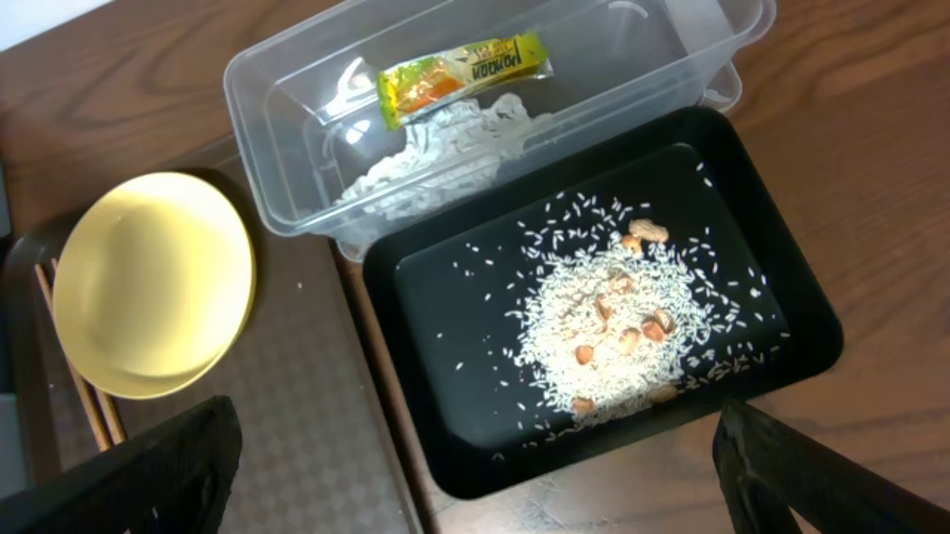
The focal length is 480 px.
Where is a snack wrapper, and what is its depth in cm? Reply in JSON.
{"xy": [426, 82], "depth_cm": 36.6}
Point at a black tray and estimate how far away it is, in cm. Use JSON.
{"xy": [655, 163], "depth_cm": 35.9}
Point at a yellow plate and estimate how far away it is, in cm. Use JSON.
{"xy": [153, 289], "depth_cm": 41.1}
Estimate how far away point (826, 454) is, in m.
0.07
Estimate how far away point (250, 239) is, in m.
0.40
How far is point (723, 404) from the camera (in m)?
0.32
